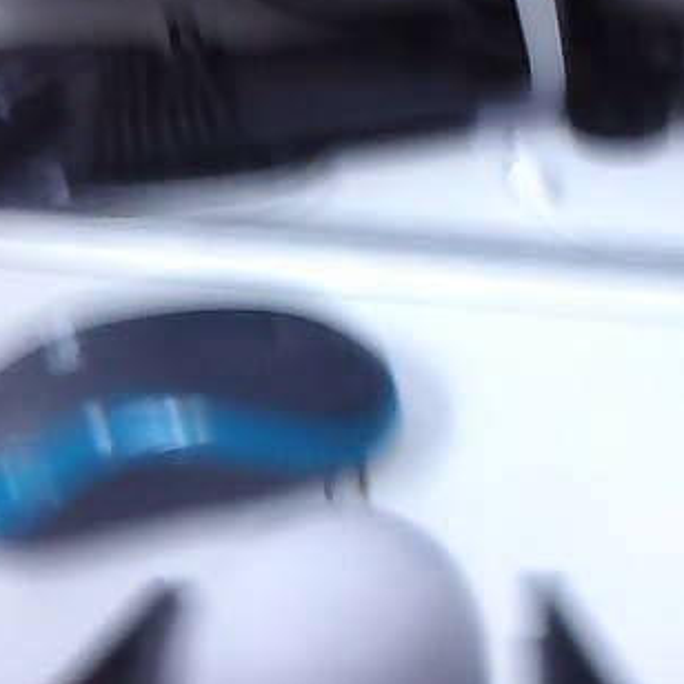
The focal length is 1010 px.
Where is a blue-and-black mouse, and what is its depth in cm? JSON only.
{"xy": [134, 418], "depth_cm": 19.6}
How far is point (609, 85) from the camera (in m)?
0.375
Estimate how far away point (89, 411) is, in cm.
19.7
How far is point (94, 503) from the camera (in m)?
0.196
